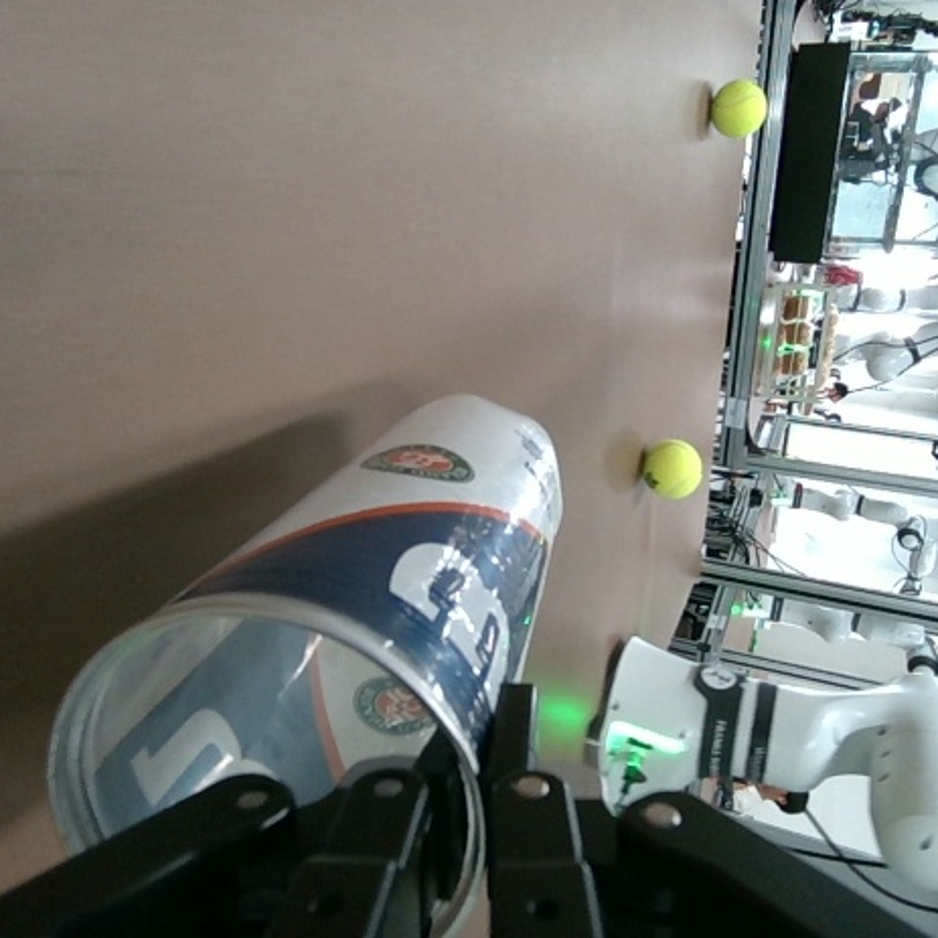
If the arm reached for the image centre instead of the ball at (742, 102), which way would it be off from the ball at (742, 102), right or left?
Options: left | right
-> left
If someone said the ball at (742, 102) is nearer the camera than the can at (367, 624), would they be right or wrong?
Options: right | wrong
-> wrong
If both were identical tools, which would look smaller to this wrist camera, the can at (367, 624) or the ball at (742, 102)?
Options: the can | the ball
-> the ball
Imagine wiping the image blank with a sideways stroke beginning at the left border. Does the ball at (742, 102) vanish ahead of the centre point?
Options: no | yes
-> no
